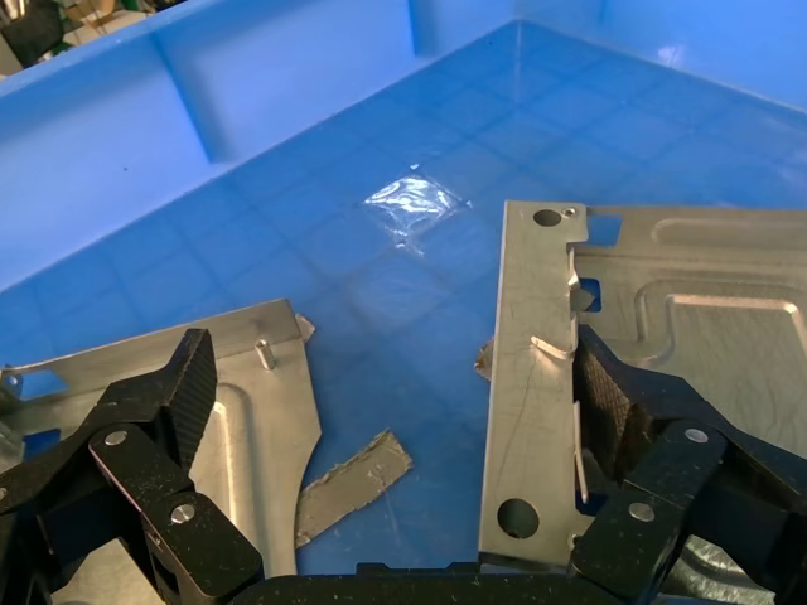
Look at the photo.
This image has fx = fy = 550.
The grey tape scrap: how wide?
13 millimeters

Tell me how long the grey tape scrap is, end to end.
35 millimeters

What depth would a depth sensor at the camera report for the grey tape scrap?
149 millimeters

